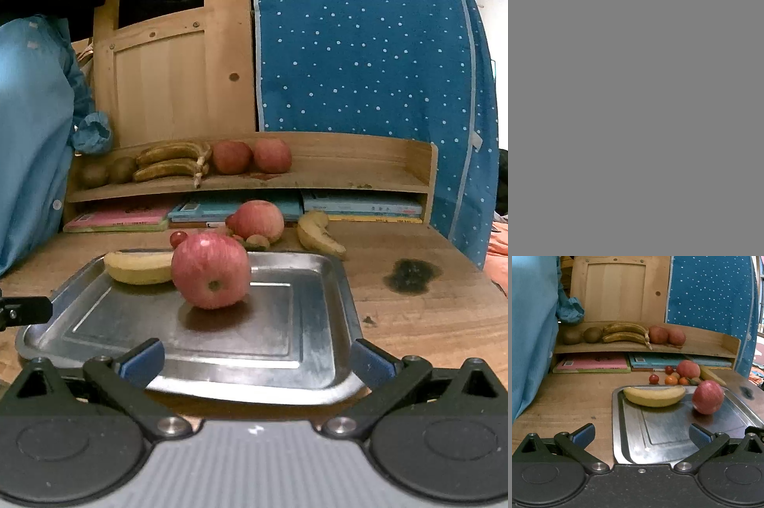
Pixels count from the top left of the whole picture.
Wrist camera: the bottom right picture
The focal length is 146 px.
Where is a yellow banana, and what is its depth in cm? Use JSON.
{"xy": [654, 396], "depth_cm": 26.5}
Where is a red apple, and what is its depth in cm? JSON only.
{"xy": [708, 400], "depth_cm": 23.3}
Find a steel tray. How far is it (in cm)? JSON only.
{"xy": [669, 438], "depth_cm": 21.2}
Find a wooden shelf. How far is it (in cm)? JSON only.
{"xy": [708, 349], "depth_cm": 49.5}
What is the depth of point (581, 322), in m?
0.41
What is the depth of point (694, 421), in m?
0.25
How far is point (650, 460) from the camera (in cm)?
17.5
